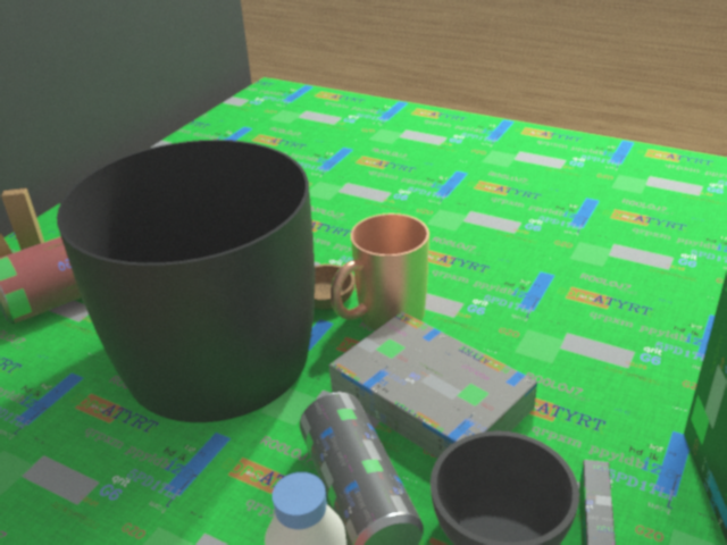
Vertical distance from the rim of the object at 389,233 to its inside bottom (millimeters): 88
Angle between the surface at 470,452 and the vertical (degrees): 8
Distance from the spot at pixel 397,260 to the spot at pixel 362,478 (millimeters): 224
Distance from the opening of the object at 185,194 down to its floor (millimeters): 171
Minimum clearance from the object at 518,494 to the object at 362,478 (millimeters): 10
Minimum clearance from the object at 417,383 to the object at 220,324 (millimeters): 29
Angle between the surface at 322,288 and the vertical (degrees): 89
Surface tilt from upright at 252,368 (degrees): 7
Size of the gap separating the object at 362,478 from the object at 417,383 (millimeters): 17
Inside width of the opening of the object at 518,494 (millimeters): 93
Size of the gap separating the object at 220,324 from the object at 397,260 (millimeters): 15
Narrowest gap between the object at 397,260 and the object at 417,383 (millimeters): 6
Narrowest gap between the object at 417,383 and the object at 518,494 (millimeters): 5
